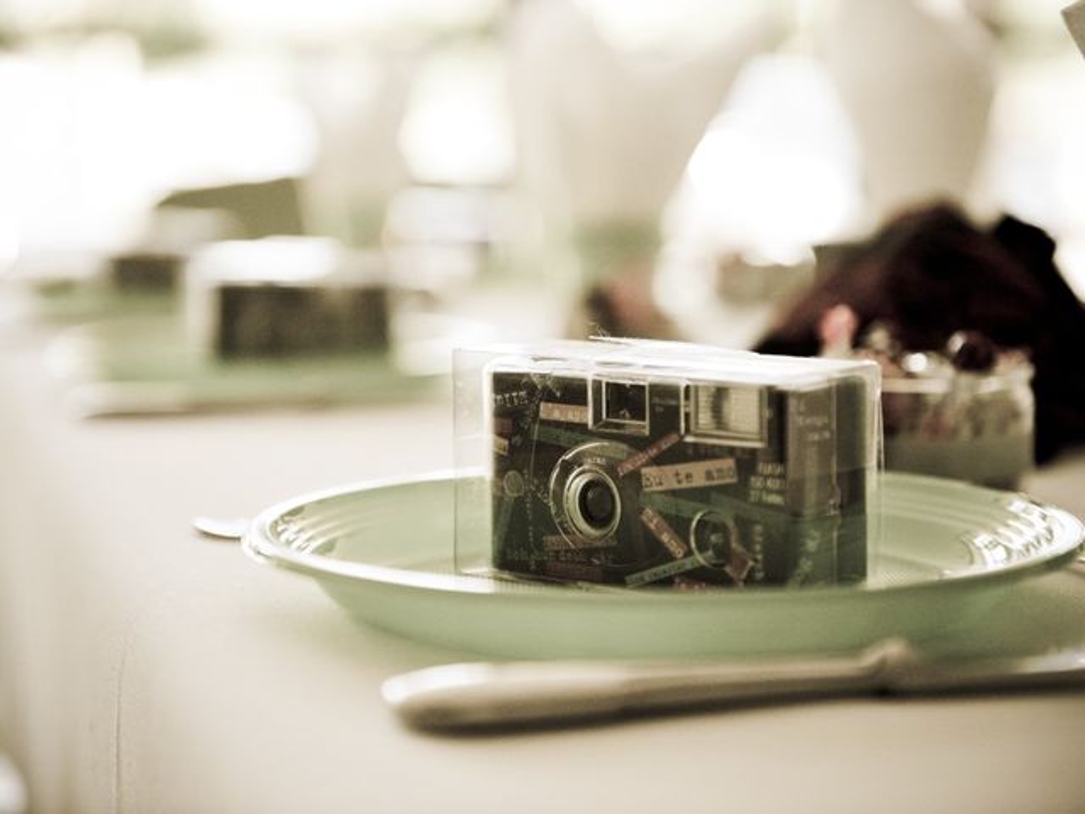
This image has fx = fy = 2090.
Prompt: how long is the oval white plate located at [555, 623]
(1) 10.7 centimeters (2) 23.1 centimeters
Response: 2

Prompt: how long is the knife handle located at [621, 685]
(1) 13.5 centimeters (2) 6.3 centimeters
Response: 1

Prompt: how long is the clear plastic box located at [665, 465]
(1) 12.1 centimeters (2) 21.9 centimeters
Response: 1

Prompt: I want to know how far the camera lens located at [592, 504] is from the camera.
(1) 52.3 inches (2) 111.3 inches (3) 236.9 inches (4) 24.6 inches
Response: 4

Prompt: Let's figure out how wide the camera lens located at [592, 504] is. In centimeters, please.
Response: 2.1 centimeters

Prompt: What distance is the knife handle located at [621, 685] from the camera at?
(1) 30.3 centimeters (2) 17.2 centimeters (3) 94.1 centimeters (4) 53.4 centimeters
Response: 4

